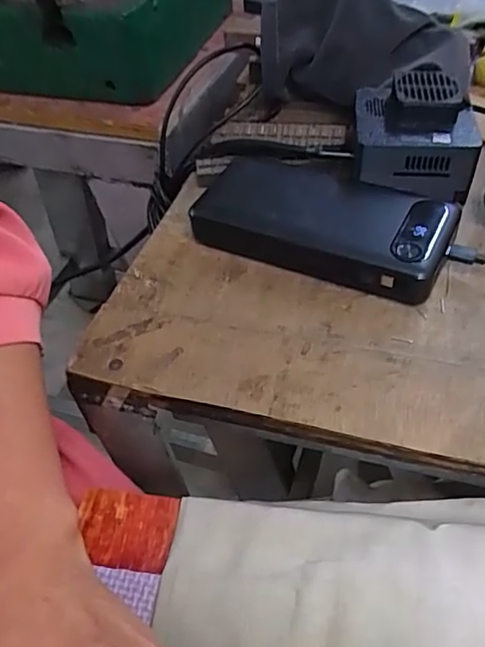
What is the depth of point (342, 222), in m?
0.333
